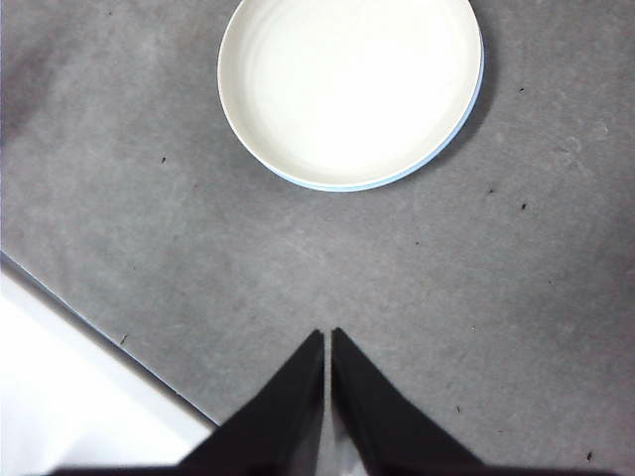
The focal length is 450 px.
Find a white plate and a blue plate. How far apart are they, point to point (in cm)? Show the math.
White plate: at (349, 88), depth ≈ 36.6 cm
Blue plate: at (471, 97), depth ≈ 31.7 cm
Gap across the image ≈ 8.6 cm
Depth gap = 36.6 − 31.7 = 4.9 cm
Total distance = √(gap across the image² + depth gap²) = √(8.6² + 4.9²) = 9.9 cm
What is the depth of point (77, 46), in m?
0.456
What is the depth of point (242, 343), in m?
0.346
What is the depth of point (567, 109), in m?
0.325
